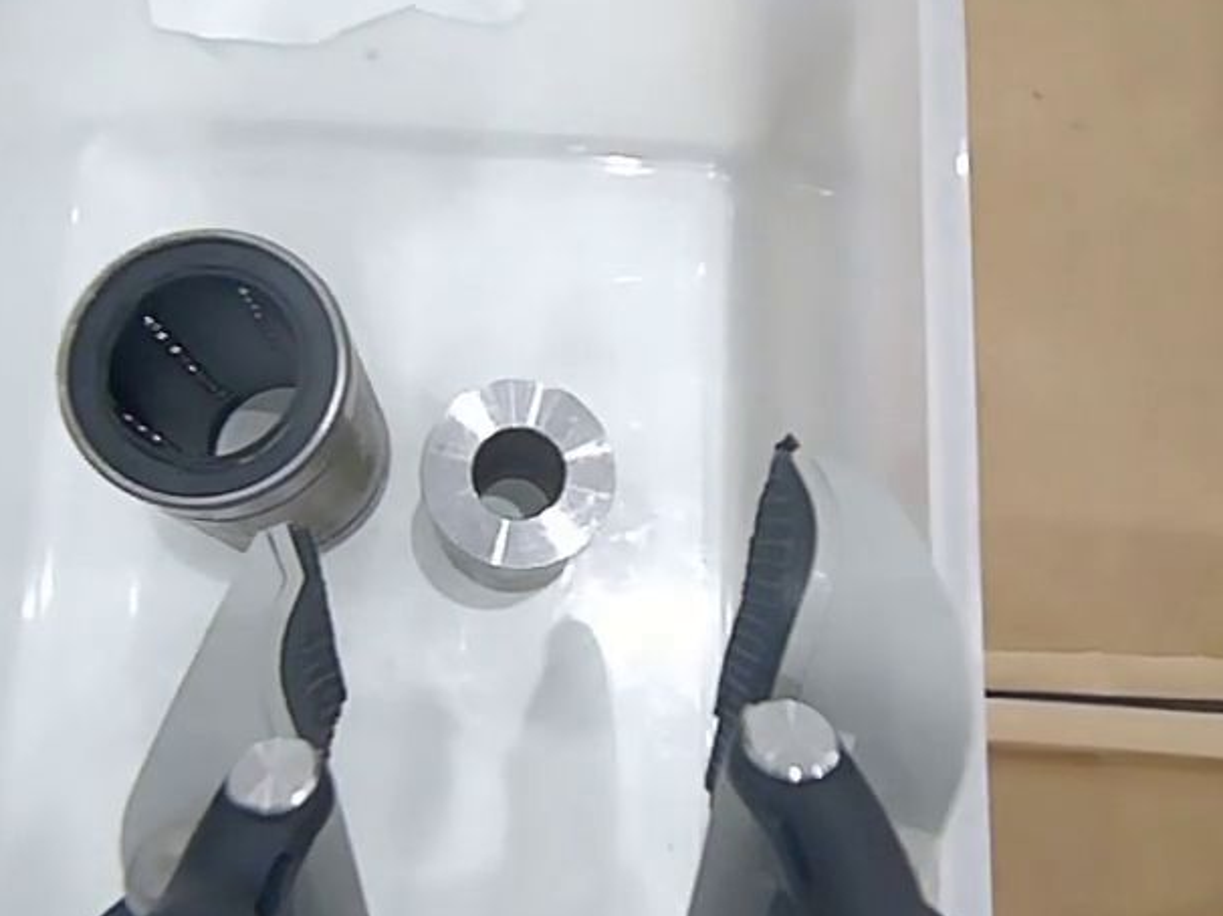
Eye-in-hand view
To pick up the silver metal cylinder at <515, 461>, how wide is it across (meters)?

0.040

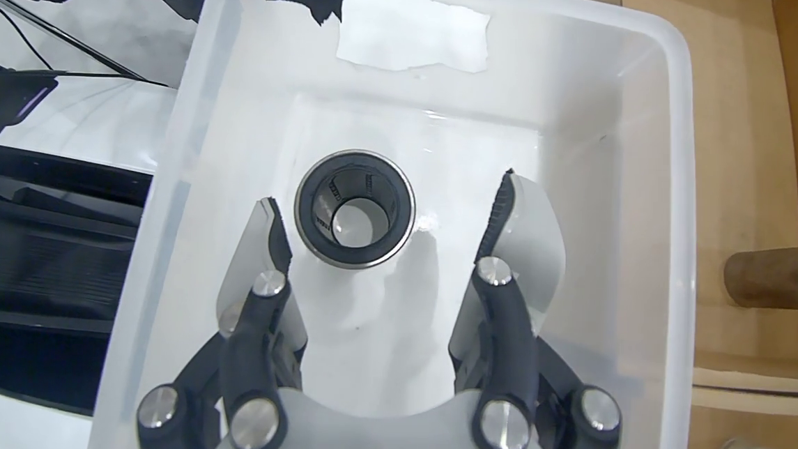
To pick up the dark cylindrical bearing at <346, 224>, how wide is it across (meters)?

0.050

